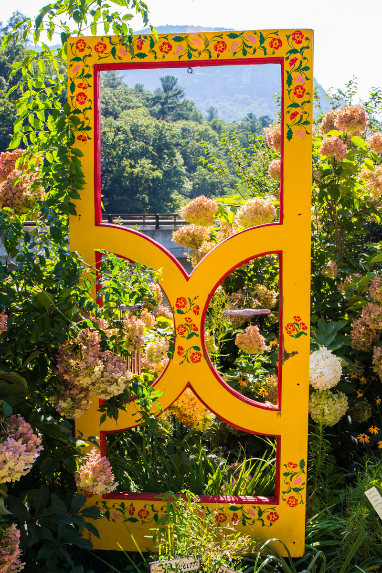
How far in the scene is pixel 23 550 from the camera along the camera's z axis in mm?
1370

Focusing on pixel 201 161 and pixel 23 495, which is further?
pixel 201 161

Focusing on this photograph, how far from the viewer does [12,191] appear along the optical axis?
1.61m

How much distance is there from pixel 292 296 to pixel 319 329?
2.98ft

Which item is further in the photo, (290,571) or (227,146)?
(227,146)

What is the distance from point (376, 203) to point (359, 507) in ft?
7.22

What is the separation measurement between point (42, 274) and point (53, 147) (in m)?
0.55

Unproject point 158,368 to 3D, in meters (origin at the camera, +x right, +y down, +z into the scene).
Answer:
(-0.17, 0.44, 2.23)

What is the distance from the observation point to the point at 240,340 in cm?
239

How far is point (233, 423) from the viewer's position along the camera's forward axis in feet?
5.94

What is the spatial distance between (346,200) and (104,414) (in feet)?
7.25

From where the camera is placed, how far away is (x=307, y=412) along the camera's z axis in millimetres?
1744

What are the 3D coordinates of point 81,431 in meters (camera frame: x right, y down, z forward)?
(-0.48, 0.64, 1.84)

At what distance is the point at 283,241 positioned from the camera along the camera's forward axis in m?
1.73

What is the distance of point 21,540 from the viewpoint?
1366mm

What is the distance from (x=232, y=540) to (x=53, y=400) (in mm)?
816

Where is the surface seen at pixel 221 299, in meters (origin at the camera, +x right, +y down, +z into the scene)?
(0.20, 0.08, 2.67)

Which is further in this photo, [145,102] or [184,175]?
[145,102]

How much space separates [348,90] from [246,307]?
332 centimetres

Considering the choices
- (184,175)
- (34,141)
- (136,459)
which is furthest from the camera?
(184,175)

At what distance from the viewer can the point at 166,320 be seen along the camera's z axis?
240cm

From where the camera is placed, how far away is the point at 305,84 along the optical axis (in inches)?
64.3

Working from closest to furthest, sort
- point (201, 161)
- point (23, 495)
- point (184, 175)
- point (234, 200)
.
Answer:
point (23, 495), point (234, 200), point (201, 161), point (184, 175)
